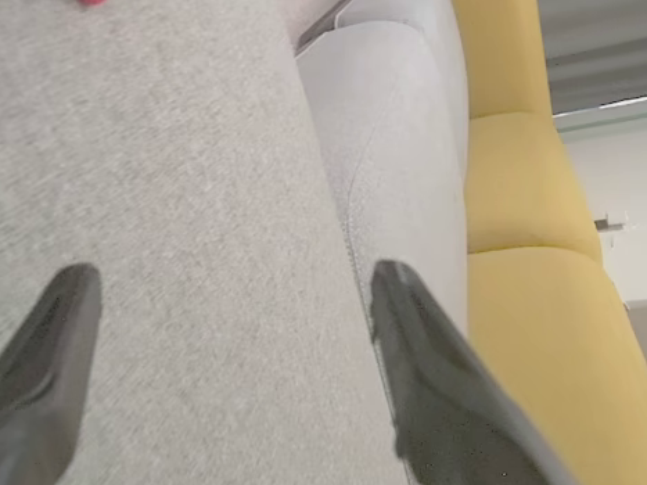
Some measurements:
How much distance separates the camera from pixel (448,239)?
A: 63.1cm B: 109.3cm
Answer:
B: 109.3cm
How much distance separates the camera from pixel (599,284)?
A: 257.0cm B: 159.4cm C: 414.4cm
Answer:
B: 159.4cm
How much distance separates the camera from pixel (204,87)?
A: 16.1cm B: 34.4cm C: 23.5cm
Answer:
C: 23.5cm
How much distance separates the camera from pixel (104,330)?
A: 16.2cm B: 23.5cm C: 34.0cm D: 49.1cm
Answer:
A: 16.2cm
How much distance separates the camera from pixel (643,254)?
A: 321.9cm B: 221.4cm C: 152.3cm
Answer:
B: 221.4cm
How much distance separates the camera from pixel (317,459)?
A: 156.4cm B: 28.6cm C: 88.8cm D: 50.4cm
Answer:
B: 28.6cm
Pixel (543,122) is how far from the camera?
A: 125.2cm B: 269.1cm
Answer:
B: 269.1cm
